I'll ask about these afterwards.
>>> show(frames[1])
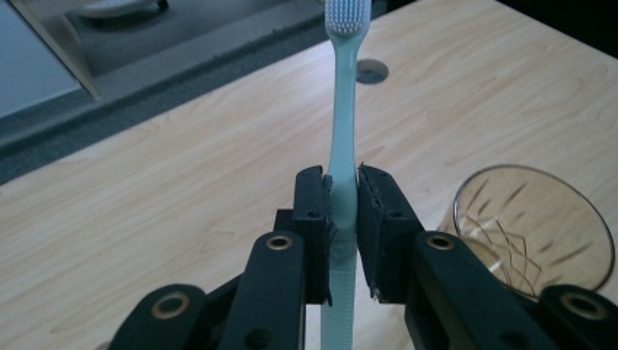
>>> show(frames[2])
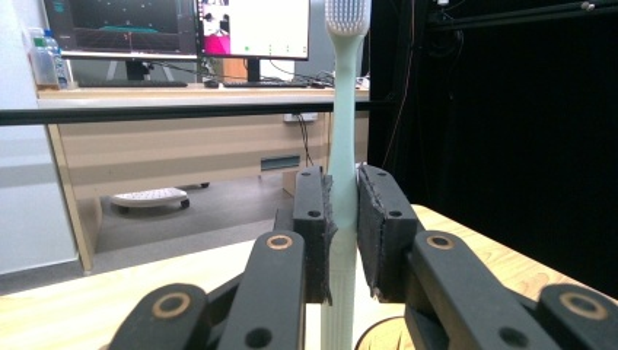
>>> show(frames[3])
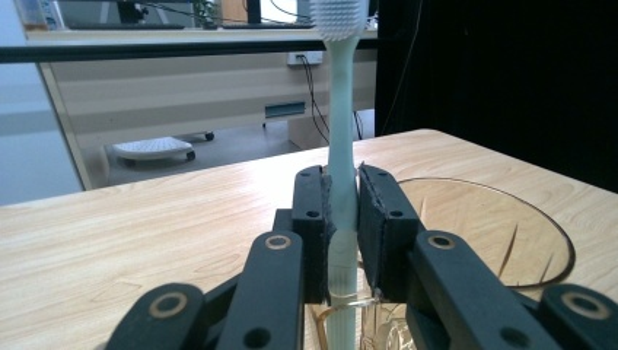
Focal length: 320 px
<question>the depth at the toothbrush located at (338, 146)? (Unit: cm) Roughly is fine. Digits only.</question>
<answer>11</answer>
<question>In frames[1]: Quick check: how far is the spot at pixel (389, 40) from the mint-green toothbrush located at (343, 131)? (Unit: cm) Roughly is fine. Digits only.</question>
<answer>37</answer>
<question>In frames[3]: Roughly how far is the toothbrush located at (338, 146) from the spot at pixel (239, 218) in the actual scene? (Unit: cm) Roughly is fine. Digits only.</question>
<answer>22</answer>
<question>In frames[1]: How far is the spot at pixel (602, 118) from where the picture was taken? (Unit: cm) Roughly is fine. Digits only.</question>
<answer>33</answer>
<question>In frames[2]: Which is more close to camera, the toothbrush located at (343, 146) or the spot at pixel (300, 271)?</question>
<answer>spot at pixel (300, 271)</answer>
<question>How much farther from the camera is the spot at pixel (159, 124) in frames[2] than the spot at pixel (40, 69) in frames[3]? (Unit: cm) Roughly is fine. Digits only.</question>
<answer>24</answer>
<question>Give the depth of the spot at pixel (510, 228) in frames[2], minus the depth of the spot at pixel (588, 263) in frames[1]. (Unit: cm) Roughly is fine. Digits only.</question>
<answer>105</answer>
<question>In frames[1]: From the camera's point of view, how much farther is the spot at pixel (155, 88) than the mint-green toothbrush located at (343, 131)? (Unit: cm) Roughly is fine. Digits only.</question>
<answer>125</answer>
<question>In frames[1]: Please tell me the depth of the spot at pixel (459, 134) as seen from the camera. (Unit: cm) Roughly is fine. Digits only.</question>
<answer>33</answer>
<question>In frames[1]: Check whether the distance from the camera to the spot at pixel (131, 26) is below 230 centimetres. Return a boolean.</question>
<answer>True</answer>
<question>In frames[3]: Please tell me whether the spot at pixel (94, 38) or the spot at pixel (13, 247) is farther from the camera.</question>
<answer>spot at pixel (94, 38)</answer>
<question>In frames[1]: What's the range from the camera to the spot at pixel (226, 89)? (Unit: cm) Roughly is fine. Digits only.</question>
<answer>40</answer>
